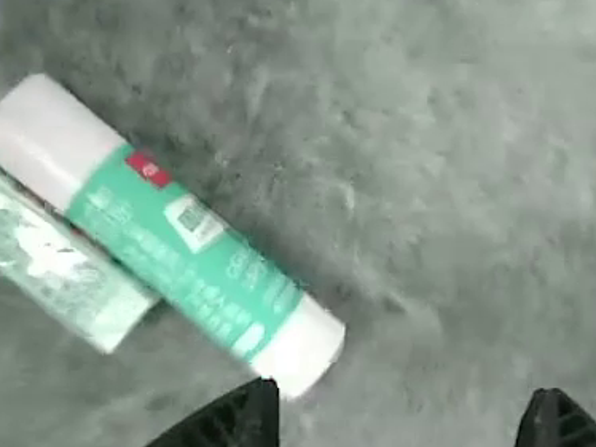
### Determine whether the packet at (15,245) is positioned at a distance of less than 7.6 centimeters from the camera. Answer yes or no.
no

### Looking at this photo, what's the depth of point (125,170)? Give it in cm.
It's about 14.3 centimeters away.

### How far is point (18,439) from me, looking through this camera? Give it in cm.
Approximately 17.0 centimeters.

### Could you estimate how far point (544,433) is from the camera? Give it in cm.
About 11.2 centimeters.

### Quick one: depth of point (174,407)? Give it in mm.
I'd estimate 167 millimeters.

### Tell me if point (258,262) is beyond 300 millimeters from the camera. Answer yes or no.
no

